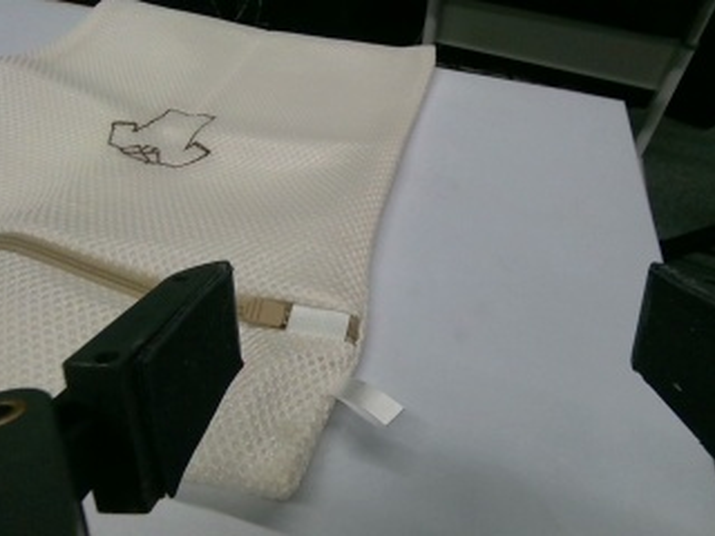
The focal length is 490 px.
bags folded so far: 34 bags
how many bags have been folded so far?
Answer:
34 bags
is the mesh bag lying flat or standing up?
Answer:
lying flat
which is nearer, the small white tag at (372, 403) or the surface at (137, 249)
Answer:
the small white tag at (372, 403)
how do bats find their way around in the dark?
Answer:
many bats make high-pitched sounds and listen for the echoes.
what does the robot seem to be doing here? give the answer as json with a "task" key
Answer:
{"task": "handling a mesh laundry bag on a table"}
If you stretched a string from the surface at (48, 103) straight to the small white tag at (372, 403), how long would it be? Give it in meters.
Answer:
0.290 meters
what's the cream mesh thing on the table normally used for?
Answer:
it's normally used to protect clothes while they're in the washing machine.
